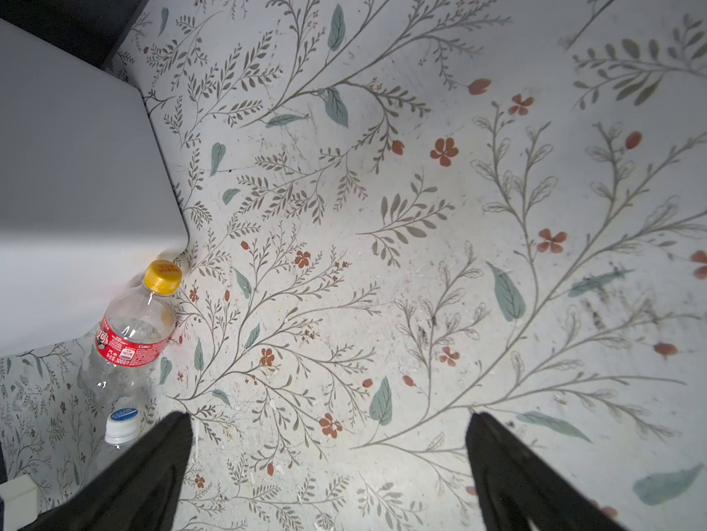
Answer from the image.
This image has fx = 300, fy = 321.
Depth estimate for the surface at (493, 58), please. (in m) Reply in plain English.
0.184 m from the camera.
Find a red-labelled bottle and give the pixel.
(126, 341)
